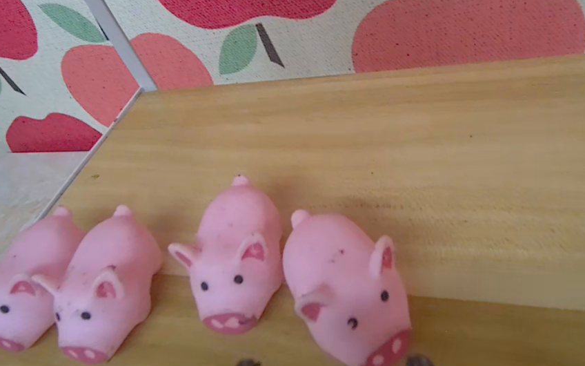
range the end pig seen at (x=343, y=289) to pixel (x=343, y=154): 3.3 inches
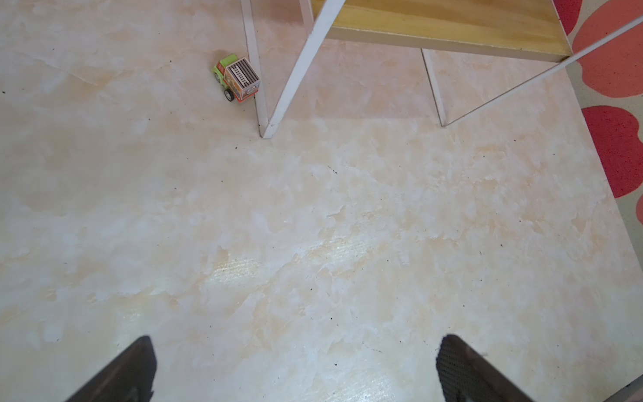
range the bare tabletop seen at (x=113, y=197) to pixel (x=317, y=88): 10.0 inches
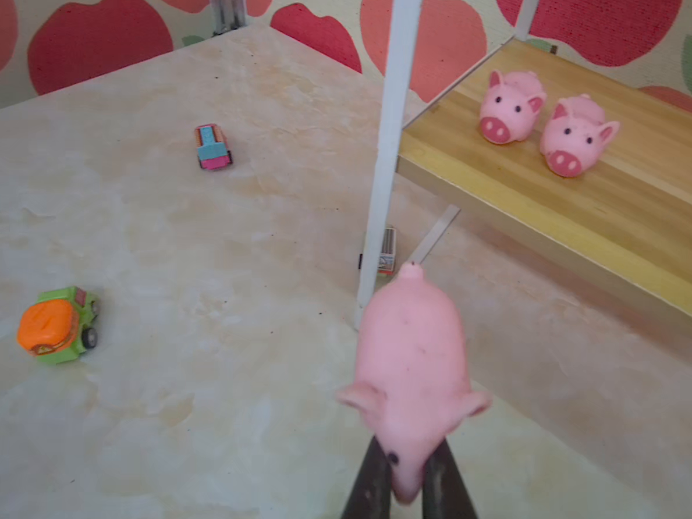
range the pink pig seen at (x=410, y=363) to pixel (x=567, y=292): 12.7 inches
